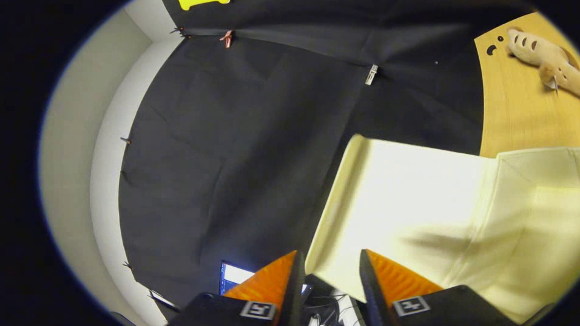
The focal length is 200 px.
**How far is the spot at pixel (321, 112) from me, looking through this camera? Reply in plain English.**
Roughly 30.1 inches from the viewpoint.

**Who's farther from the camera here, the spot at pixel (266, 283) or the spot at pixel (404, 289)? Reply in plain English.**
The spot at pixel (266, 283) is the more distant one.

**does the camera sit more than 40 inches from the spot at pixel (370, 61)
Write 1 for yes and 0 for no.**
0

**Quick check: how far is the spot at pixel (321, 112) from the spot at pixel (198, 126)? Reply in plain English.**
Around 21.9 inches.

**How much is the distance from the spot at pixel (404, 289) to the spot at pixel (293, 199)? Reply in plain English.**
I'd say 26.9 inches.

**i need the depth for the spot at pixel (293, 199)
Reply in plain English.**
Close to 29.4 inches.

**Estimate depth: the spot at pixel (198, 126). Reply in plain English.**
Somewhere near 33.2 inches.

